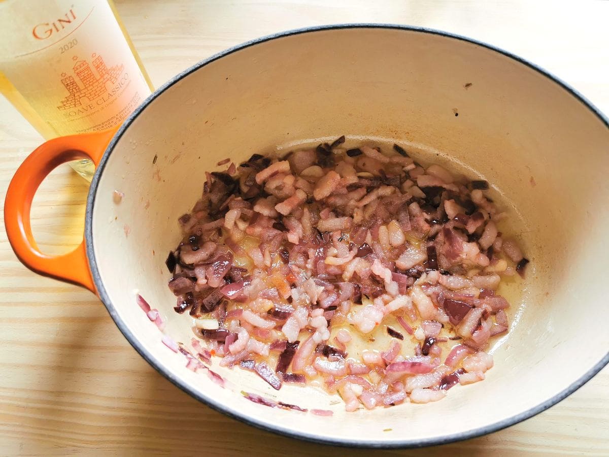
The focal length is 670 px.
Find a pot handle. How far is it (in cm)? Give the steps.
Pixel: (25, 197)
Opposite edges: (39, 273), (59, 137)
Span in pixels = √((59 − 39)² + (273 − 137)²) = 137 px
Physical span ≈ 7.7 cm
Depth = focal length × physical span / span in pixels = 670 × 7.7 / 137 = 37.7 cm
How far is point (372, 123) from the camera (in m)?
0.511
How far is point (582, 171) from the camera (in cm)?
43.7
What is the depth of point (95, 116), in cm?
43.1
